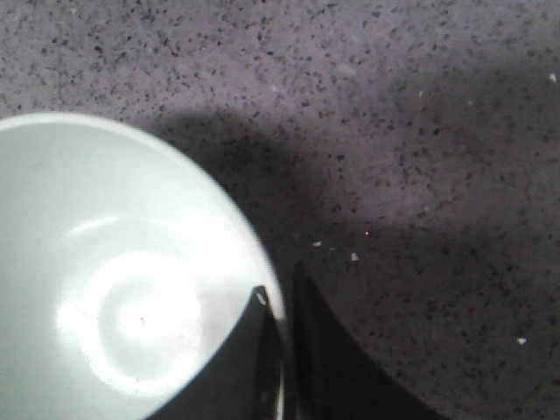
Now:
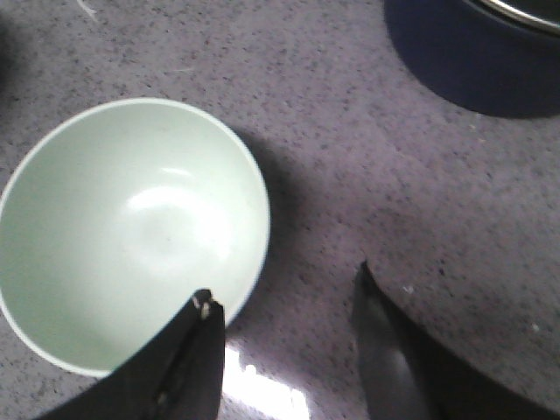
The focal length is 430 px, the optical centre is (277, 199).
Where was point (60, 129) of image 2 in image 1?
out of view
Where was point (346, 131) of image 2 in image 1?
out of view
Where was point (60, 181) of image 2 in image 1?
out of view
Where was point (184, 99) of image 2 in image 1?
out of view
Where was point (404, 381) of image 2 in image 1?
on the gripper
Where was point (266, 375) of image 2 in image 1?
out of view
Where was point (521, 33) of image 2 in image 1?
out of view
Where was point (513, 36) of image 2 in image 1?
out of view
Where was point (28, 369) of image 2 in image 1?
out of view
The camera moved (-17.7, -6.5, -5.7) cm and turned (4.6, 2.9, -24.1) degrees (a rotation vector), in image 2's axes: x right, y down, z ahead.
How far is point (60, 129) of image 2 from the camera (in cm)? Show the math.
Same point in image 1: out of view, so can't triangulate
Estimated depth: about 20.9 cm
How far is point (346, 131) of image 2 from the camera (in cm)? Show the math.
Same point in image 1: out of view, so can't triangulate
Estimated depth: about 26.1 cm
